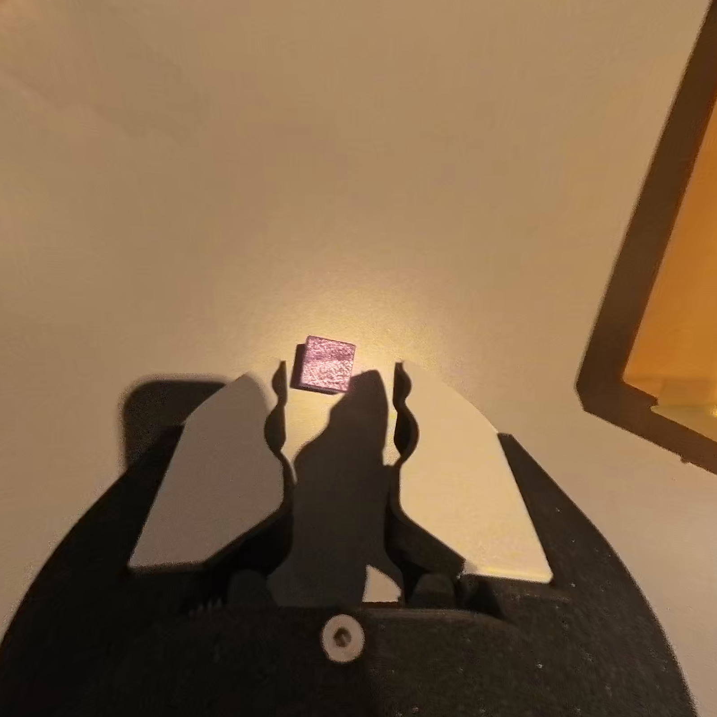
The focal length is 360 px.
If I drew a straight line from the small purple cube at x=324, y=365 to the beige table at x=329, y=164, how long would it be?
Options: 14.9 cm | 9.9 cm
9.9 cm
If I drew a straight line from the point at x=91, y=388 to the point at x=369, y=204, how long would it be?
Options: 6.0 cm | 9.5 cm | 3.8 cm | 14.9 cm
14.9 cm
If I drew a straight line from the point at x=541, y=487 to the point at x=544, y=148, how long would it be?
Options: 4.3 cm | 19.7 cm | 9.2 cm | 2.0 cm
19.7 cm
If I drew a straight line from the point at x=694, y=646 to the point at x=238, y=86, how long would it be?
Options: 20.0 cm | 11.0 cm | 66.5 cm | 36.5 cm
36.5 cm
Can you tell if the beige table at x=329, y=164 is closer to the camera than the small purple cube at x=324, y=365?
Options: No | Yes
No
How far does the point at x=369, y=204 lie from the point of view of this shot?
Options: 18.0 cm | 29.0 cm | 11.2 cm
18.0 cm
